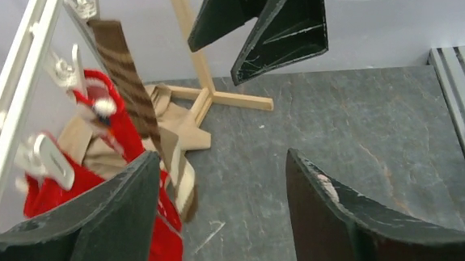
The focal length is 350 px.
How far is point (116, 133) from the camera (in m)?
0.26
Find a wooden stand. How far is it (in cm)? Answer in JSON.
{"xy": [205, 95], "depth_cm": 71.5}
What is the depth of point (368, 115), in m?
0.64
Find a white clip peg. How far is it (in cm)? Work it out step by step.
Location: (40, 160)
Edges: (41, 177), (55, 143)
Span in the image = sqrt((55 - 41)**2 + (177 - 143)**2) = 37 px
Real span ~ 2.3 cm
Distance = focal length * real span / span in the image = 350 * 2.3 / 37 = 21.8 cm
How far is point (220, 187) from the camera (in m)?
0.60
